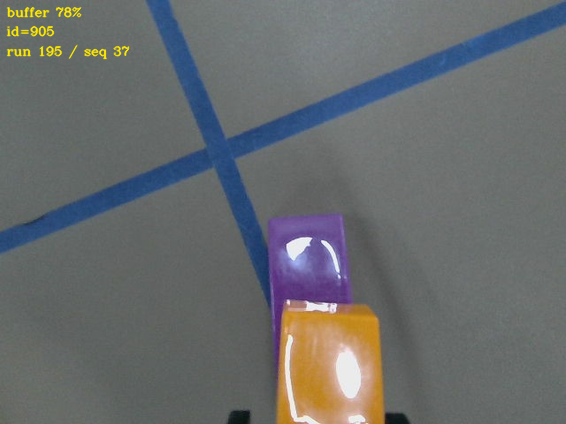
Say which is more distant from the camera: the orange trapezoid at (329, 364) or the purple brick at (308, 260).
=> the purple brick
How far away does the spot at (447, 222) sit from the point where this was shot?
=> 18.5 cm
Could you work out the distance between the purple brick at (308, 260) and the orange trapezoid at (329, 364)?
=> 4.5 cm
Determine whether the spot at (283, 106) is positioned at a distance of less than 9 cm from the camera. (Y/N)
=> N
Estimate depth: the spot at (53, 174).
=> 19.5 cm
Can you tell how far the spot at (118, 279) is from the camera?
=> 19.3 cm
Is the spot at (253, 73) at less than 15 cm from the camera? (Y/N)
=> N
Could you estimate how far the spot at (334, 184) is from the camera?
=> 18.8 cm
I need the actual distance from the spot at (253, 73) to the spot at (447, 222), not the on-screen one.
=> 11.2 cm
